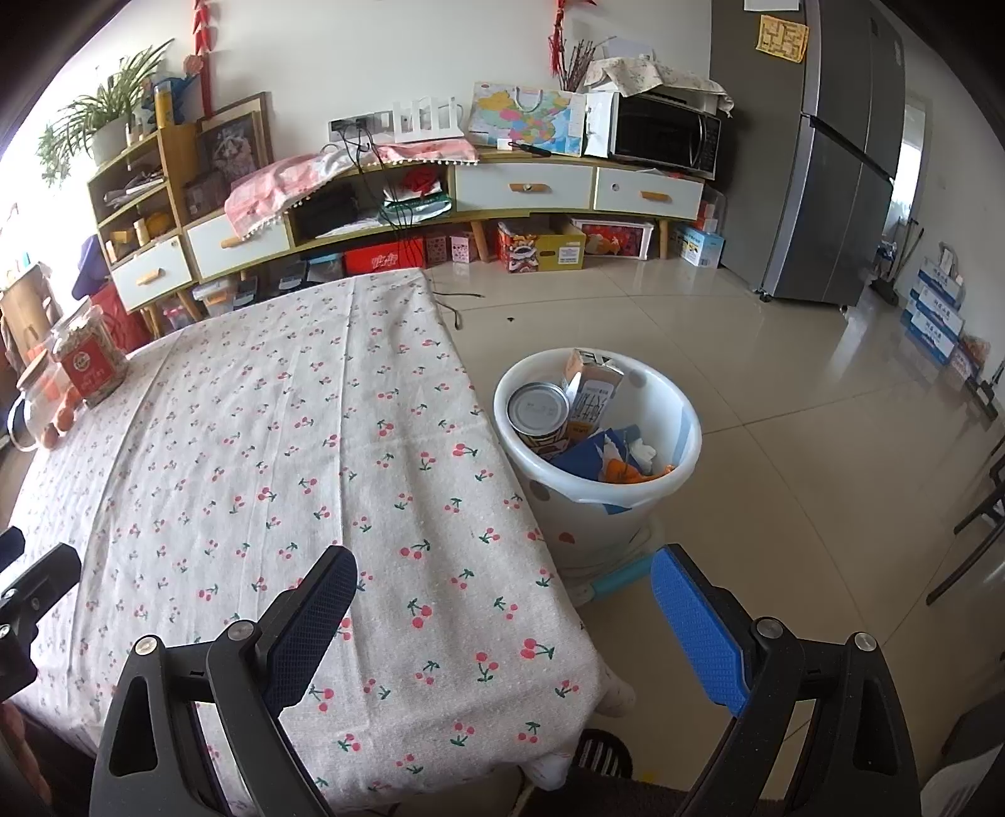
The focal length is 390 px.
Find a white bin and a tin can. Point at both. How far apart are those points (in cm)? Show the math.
White bin: at (588, 520), depth ≈ 31.4 cm
Tin can: at (539, 406), depth ≈ 31.5 cm
Difference across the image ≈ 10.3 cm
Depth difference = 31.5 − 31.4 = 0.1 cm
Total distance = √(difference across the image² + depth difference²) = √(10.3² + 0.1²) = 10.3 cm
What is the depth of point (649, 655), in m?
0.460
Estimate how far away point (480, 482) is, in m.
0.267
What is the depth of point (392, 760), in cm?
13.7
